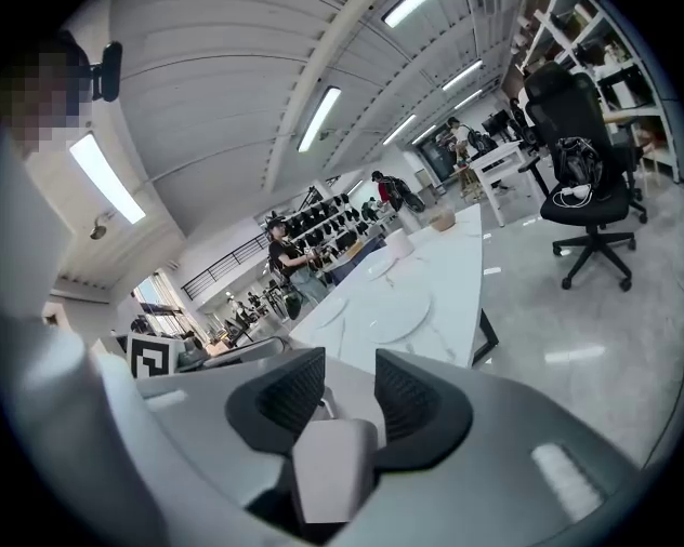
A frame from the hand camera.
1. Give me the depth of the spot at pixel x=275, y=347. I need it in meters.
The camera is separated from the spot at pixel x=275, y=347 by 0.195 m.
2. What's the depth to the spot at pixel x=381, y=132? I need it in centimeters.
The estimated depth of the spot at pixel x=381, y=132 from the camera is 375.8 cm.
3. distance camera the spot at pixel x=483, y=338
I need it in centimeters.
From the lens, the spot at pixel x=483, y=338 is about 73.9 cm away.
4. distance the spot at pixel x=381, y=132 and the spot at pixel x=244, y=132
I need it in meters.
distance from the spot at pixel x=381, y=132 to the spot at pixel x=244, y=132 is roughly 3.958 m
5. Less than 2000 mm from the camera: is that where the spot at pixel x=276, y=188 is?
No
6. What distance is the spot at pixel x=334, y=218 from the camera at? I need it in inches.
The estimated depth of the spot at pixel x=334, y=218 from the camera is 133.2 in.
